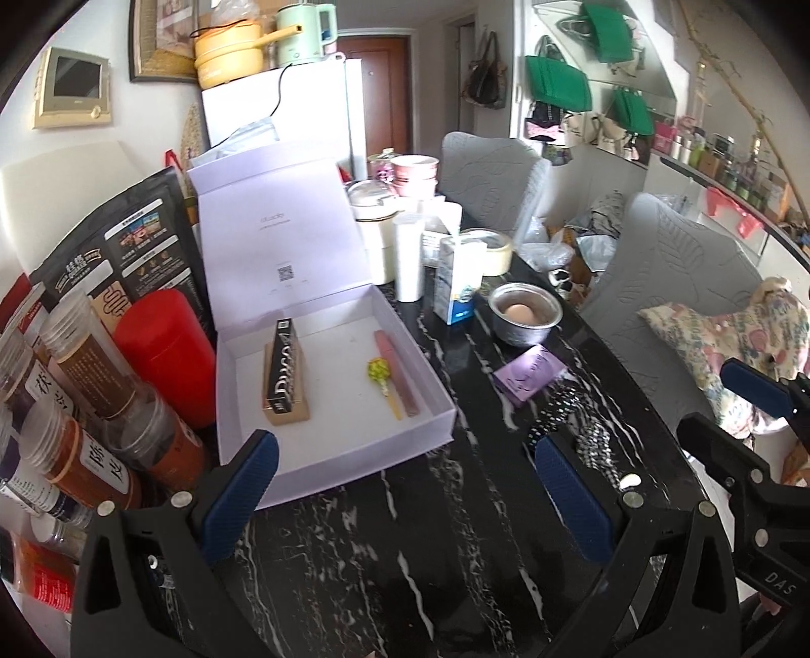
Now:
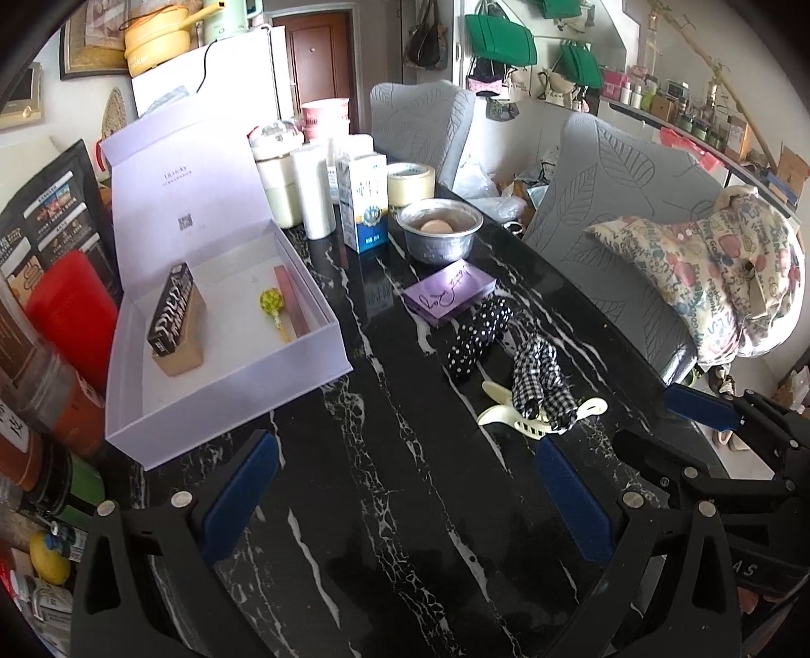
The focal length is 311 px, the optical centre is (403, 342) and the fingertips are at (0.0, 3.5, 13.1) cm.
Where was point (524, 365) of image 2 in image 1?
[586, 448]
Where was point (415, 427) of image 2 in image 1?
[501, 490]
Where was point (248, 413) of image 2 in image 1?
[362, 471]
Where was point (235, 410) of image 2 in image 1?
[352, 469]
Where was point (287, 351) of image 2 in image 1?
[414, 430]
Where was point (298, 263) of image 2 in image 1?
[404, 336]
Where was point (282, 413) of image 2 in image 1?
[393, 473]
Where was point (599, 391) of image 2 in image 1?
[636, 467]
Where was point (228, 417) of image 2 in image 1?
[344, 474]
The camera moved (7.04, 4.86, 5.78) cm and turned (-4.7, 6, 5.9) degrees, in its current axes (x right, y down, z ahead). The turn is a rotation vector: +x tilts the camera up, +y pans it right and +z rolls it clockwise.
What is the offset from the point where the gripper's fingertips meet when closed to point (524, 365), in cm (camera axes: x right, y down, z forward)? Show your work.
Same point in image 1: (586, 448)
Lens distortion: too large to triangulate
Depth ~ 23.0 cm
Right of the camera ~ 9.5 cm
Down from the camera ~ 1.8 cm
From the fingertips = (right, down, depth) - fingertips = (9.5, 1.8, 23.0) - (0.0, 3.5, 13.1) = (9.5, -1.7, 9.9) cm
Between the fingers? no
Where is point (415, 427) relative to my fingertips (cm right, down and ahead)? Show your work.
Same point in image 1: (501, 490)
Lens distortion: too large to triangulate
Depth ~ 23.1 cm
Right of the camera ~ 0.9 cm
Down from the camera ~ 6.5 cm
From the fingertips = (right, down, depth) - fingertips = (0.9, 6.5, 23.1) - (0.0, 3.5, 13.1) = (0.9, 3.0, 10.0) cm
Between the fingers? no
